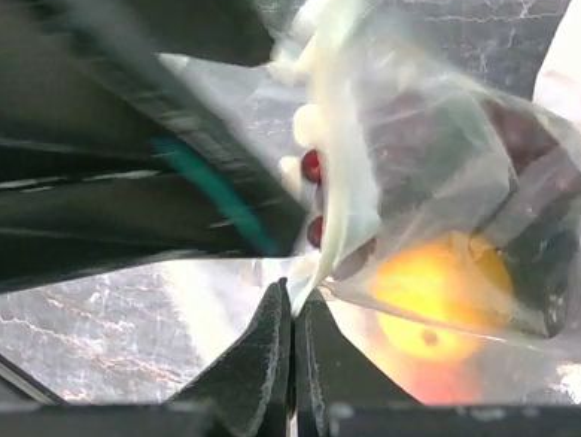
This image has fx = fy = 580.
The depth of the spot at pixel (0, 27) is 0.082 meters.
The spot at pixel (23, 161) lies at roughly 0.098 meters from the camera.
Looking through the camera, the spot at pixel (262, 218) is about 0.118 meters away.
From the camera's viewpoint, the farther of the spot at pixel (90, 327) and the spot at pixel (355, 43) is the spot at pixel (90, 327).
